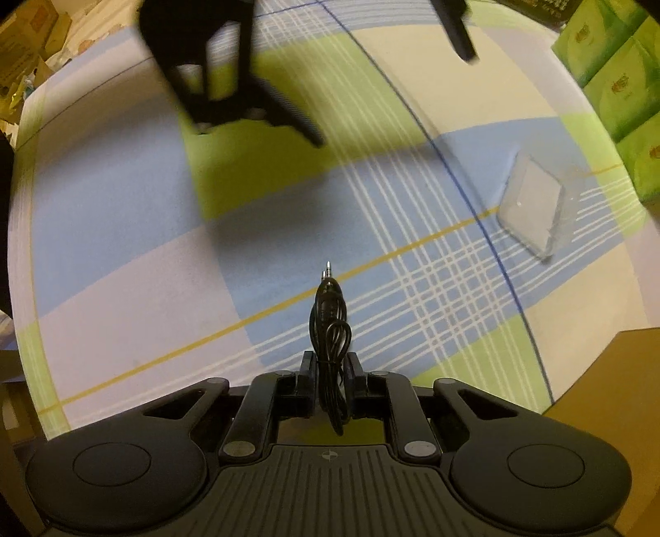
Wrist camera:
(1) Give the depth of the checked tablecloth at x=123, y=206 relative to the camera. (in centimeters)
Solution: Around 17.9cm.
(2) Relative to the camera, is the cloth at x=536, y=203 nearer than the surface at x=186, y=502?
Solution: No.
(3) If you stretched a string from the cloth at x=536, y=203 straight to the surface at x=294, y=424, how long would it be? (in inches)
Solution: Around 8.9in.
